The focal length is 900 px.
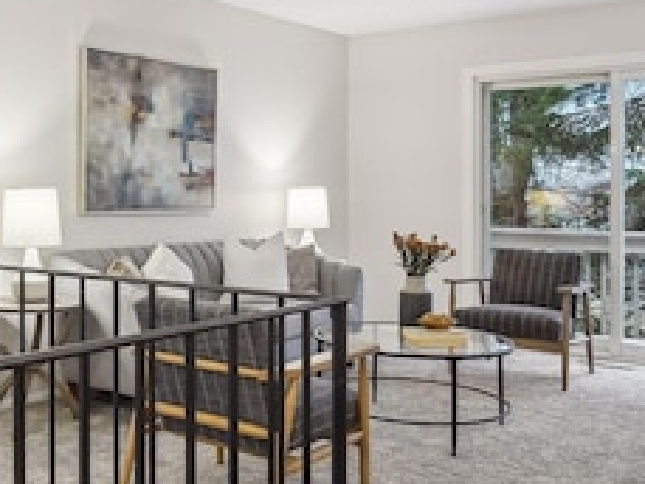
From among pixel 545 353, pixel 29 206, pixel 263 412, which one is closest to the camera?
pixel 263 412

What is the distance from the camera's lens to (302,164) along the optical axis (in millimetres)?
6813

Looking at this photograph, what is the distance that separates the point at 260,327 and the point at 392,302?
4.17 metres

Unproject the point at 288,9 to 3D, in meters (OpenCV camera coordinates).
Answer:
(-0.25, -1.59, 6.19)

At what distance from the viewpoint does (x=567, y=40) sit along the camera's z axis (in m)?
6.60

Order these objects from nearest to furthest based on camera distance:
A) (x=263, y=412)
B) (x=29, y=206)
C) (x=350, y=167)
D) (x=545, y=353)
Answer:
(x=263, y=412) → (x=29, y=206) → (x=545, y=353) → (x=350, y=167)

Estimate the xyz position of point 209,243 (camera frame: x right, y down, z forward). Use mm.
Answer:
(-718, 7, 5644)

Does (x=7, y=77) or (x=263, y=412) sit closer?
(x=263, y=412)

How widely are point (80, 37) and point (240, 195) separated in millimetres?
1796

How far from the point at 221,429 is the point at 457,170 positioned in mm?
4153

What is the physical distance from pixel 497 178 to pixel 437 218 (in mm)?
498

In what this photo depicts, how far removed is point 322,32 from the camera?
7.03 metres

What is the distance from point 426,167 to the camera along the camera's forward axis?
712 centimetres

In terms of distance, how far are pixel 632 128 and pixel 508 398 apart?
2.23 metres

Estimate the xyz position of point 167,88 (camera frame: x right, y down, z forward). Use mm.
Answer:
(-946, -942, 5396)

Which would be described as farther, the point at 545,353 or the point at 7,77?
the point at 545,353

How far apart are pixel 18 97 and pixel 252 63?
2.19 meters

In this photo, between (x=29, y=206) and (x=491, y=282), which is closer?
(x=29, y=206)

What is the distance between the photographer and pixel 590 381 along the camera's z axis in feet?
19.5

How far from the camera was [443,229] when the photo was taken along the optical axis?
23.0 feet

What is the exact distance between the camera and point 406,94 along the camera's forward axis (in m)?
7.17

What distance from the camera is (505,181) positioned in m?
7.00

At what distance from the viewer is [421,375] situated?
5825mm
